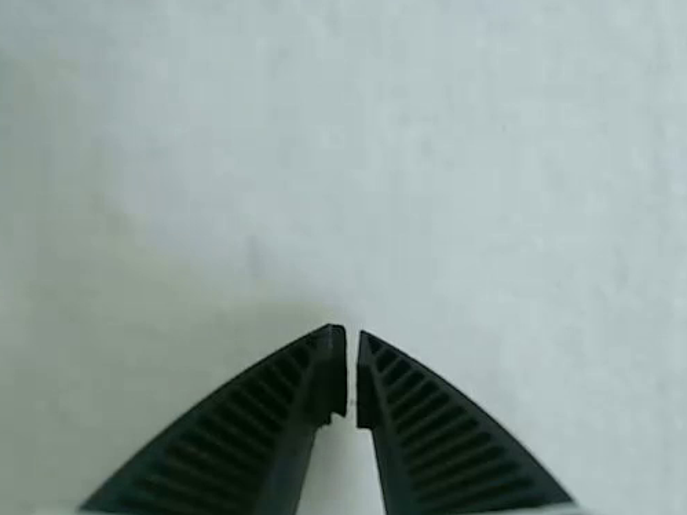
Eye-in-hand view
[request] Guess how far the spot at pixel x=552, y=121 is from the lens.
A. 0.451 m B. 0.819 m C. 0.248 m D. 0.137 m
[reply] D
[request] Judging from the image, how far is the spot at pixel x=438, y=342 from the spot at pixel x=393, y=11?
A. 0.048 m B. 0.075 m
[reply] B
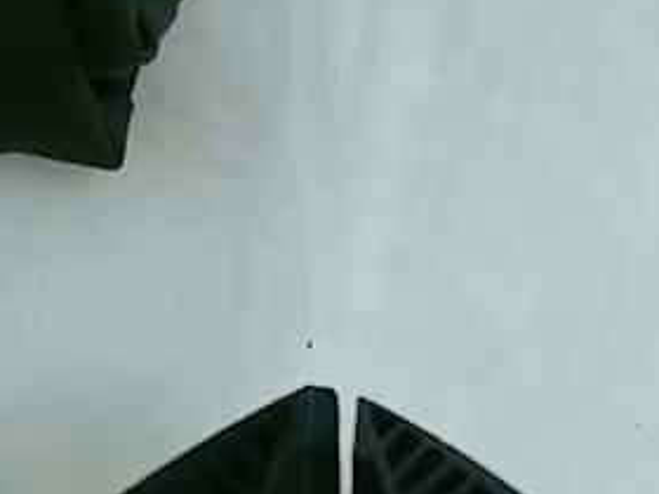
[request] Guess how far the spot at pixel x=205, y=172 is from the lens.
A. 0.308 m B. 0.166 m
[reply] B
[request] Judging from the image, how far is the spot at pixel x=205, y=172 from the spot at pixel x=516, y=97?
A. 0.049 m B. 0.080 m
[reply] A
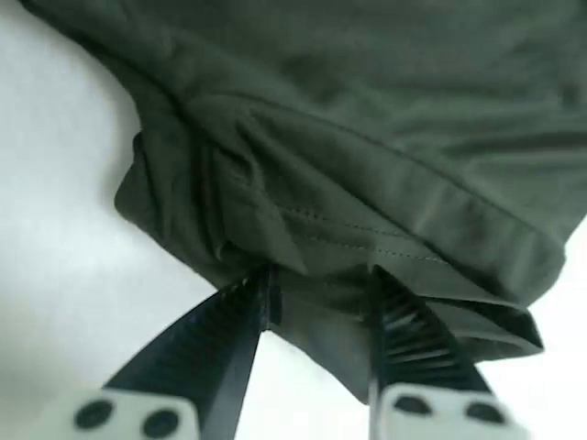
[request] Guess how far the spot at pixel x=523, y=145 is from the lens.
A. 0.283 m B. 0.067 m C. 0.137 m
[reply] C
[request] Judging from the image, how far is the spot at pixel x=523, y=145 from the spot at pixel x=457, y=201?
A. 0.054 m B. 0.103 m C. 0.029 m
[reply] C
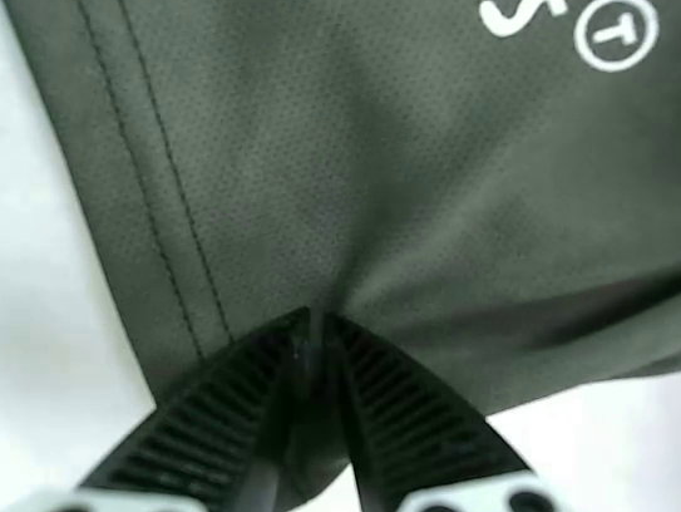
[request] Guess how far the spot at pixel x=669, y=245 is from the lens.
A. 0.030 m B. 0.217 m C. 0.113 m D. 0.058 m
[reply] C
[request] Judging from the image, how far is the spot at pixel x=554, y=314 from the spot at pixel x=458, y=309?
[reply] 0.020 m.
